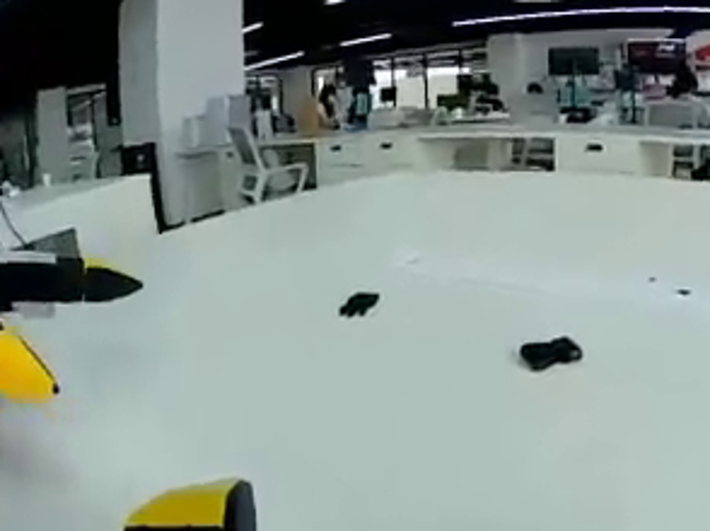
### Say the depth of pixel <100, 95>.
17.5 ft

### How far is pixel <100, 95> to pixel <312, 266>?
19.9 ft

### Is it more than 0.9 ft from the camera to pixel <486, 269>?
yes

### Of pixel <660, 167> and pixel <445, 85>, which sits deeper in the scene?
pixel <445, 85>

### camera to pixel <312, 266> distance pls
1.7 ft

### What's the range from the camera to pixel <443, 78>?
16.6 ft

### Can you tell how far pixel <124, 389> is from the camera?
1.0 ft

